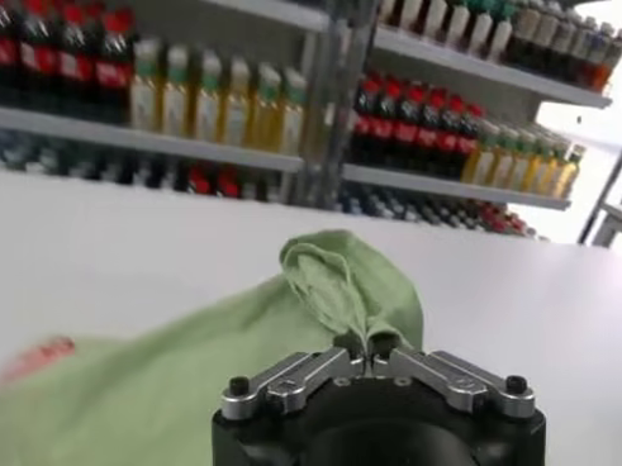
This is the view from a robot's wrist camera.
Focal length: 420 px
From the lens, the spot at pixel 247,65 is about 112.1 cm away.
From the lens, the spot at pixel 267,52 is about 132.0 cm away.
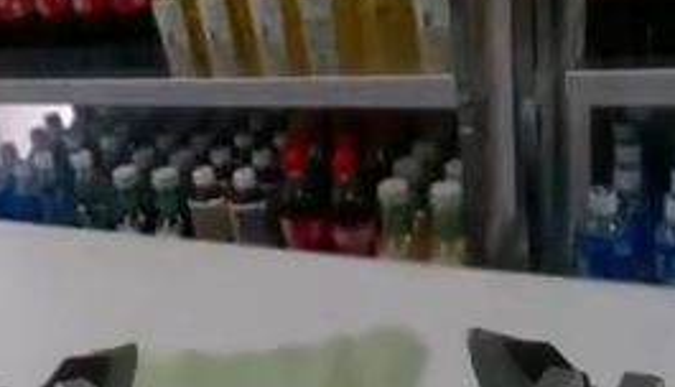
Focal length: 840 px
From the lens, the spot at pixel 398,87 is about 97.5 cm away.
From the lens, the spot at pixel 67,250 is about 53.1 cm away.
